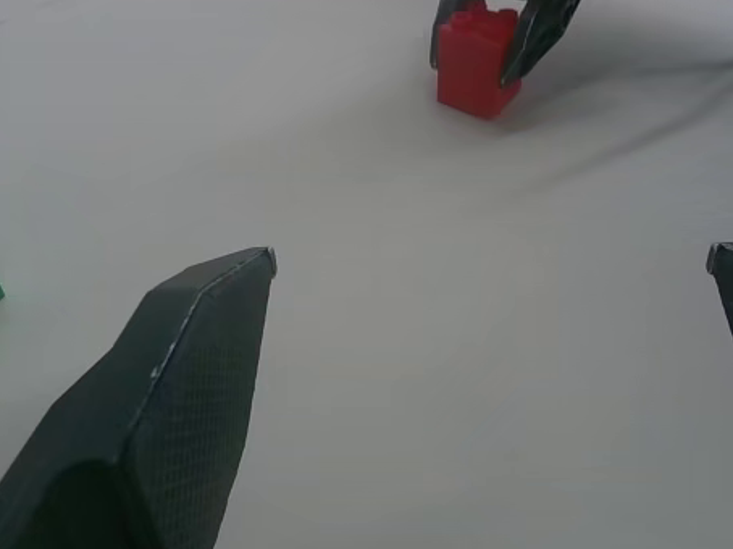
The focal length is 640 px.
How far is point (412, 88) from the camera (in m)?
0.303
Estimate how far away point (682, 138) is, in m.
0.297
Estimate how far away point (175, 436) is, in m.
0.063
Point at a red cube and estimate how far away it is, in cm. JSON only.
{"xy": [478, 60], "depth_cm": 27.4}
